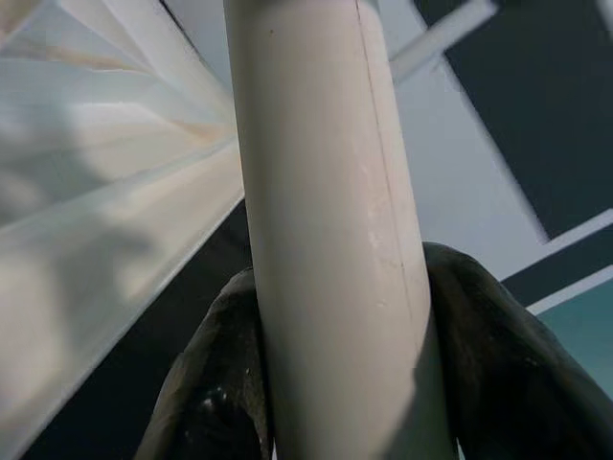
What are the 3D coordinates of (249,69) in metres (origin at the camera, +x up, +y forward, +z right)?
(0.029, 0.072, -0.011)

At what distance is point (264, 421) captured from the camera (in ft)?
0.215

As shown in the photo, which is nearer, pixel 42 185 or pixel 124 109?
pixel 42 185

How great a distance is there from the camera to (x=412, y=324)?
6.6 centimetres

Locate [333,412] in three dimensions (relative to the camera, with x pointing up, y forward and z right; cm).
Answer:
(-3.0, 6.2, 0.4)

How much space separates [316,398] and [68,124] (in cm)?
22.3

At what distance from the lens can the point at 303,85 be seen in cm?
6.7

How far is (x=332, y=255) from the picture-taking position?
64 millimetres

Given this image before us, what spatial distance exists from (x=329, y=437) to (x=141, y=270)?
0.168m

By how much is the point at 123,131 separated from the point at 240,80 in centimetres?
22.3

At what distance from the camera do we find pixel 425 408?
0.064 metres

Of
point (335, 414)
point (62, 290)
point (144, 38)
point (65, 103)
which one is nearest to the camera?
point (335, 414)

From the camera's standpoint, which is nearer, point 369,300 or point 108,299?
point 369,300

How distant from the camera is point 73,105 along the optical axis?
0.747 feet

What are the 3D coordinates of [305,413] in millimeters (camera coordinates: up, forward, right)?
(-31, 64, 0)

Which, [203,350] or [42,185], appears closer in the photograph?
[203,350]

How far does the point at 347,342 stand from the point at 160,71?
352 mm

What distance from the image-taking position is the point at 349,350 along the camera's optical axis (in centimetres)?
6.2

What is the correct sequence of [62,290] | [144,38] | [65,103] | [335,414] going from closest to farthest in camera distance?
1. [335,414]
2. [62,290]
3. [65,103]
4. [144,38]

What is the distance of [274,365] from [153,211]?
0.202m

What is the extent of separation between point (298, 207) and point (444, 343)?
1.37 inches

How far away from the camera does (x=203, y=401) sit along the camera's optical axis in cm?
5.6

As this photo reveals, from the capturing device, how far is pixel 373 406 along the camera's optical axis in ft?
0.202
